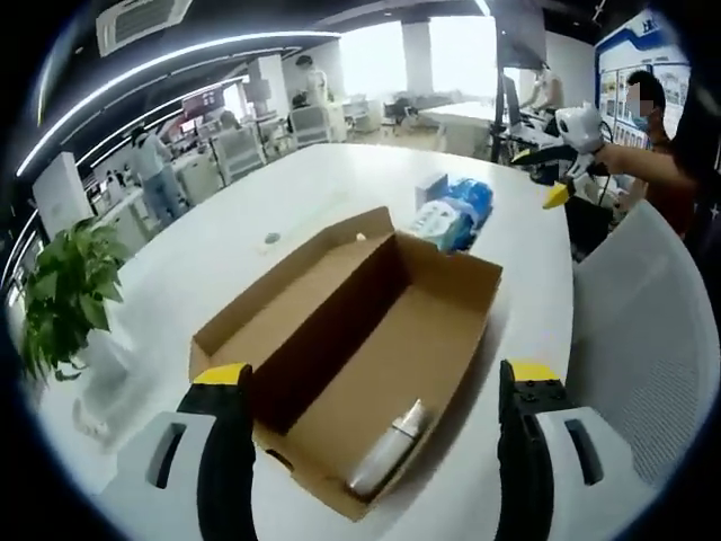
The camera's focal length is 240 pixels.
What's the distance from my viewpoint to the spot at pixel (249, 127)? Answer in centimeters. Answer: 215.2 cm
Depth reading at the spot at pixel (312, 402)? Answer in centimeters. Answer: 23.8 cm
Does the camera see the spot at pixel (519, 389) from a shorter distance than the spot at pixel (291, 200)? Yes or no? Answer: yes
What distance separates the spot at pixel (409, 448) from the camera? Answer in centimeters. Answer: 17.8 cm
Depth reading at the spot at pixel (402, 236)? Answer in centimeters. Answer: 31.2 cm
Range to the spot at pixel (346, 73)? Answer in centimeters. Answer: 425.1 cm
